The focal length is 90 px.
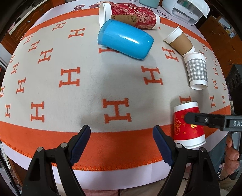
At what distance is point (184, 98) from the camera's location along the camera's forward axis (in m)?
0.194

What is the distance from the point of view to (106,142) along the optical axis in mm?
153

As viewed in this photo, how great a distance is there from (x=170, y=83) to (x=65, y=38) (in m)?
0.306

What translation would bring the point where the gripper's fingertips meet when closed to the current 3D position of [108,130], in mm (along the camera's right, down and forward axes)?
(-21, 14, 27)

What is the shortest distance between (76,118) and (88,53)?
0.462 ft

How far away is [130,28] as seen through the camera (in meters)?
0.138

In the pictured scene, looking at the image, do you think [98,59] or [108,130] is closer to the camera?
[108,130]

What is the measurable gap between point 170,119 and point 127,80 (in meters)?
0.126

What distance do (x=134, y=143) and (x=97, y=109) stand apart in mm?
92

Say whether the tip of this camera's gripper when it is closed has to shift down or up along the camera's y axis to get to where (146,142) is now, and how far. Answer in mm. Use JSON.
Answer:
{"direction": "down", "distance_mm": 42}

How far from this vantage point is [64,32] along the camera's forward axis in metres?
0.186

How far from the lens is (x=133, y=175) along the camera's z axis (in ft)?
0.481

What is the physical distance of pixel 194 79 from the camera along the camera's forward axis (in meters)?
0.174

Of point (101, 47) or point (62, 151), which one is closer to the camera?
point (62, 151)

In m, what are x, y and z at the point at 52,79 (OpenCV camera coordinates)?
(-0.149, -0.050, 0.159)

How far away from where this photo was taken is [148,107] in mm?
176

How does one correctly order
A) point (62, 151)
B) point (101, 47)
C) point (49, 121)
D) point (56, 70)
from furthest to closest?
1. point (101, 47)
2. point (56, 70)
3. point (49, 121)
4. point (62, 151)

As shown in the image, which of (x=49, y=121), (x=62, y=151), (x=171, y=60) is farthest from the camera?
(x=171, y=60)

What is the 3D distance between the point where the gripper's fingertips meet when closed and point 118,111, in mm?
41

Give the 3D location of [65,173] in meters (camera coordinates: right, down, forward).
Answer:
(-0.037, 0.047, 0.040)

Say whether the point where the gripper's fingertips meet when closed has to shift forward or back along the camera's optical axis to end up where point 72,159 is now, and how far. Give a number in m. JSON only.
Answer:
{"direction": "back", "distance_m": 0.071}

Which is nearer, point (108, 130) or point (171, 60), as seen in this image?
point (108, 130)

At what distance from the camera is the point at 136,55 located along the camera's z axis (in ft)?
0.541

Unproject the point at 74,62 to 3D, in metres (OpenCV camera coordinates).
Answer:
(-0.100, -0.087, 0.173)

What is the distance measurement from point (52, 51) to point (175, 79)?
330 mm

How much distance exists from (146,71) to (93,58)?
0.391ft

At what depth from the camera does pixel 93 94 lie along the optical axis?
0.166 meters
